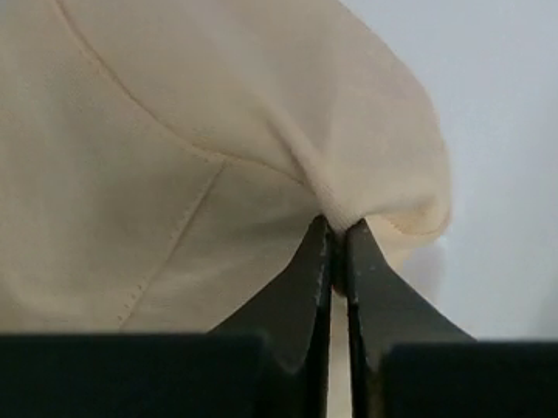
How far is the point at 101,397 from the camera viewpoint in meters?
0.04

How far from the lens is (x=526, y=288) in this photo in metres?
0.54

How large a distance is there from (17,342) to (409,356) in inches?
0.93

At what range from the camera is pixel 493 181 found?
0.54m

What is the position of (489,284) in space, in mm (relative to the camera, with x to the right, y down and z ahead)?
(183, 66, 523)

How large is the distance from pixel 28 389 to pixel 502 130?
0.57 m

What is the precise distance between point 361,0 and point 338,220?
432mm

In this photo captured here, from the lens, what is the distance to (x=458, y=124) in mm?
538

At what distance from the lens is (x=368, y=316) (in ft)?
0.28

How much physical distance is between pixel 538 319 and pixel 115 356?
0.56 meters

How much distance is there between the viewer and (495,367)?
1.34 inches

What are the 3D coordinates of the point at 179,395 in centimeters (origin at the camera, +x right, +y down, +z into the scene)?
(-0.5, 1.0, 3.5)

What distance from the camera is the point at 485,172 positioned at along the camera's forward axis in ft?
1.77

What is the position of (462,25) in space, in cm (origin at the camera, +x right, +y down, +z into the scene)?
(17.5, -17.6, 55.9)

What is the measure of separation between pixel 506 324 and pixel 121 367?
1.763 ft

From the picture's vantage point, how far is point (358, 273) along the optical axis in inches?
4.10

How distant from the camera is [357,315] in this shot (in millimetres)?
88
